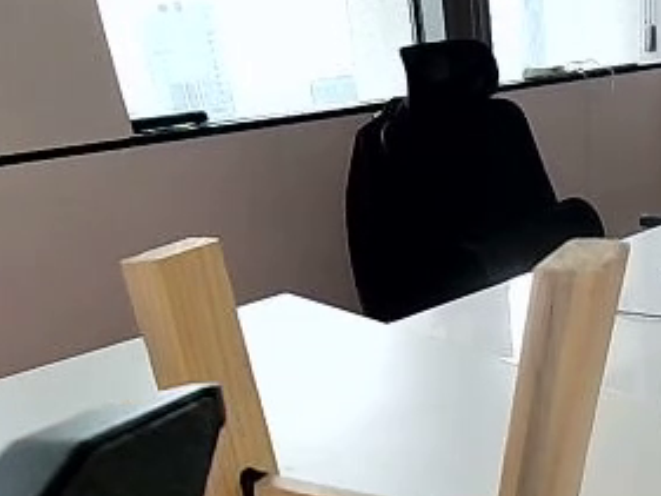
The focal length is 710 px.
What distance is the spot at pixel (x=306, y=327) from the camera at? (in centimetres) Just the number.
90.7
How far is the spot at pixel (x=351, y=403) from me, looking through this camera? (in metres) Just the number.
0.674
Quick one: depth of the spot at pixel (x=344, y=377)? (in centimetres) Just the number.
73.5
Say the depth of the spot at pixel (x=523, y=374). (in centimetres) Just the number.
17.6
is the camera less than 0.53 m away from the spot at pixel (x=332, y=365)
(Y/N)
N.
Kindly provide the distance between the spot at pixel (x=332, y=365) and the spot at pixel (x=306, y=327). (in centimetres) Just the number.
13.6
